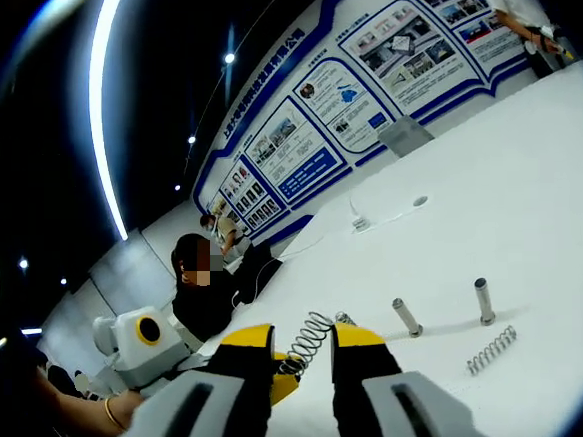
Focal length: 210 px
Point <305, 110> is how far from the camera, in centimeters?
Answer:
218.6cm from the camera.
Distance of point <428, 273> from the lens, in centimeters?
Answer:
About 23.8cm from the camera.
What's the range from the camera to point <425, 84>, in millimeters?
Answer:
Close to 1355mm.
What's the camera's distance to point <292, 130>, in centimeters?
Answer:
Somewhere near 242.5cm.
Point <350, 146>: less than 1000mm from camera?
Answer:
no
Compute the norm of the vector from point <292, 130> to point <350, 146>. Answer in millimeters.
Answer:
Looks like 743mm.
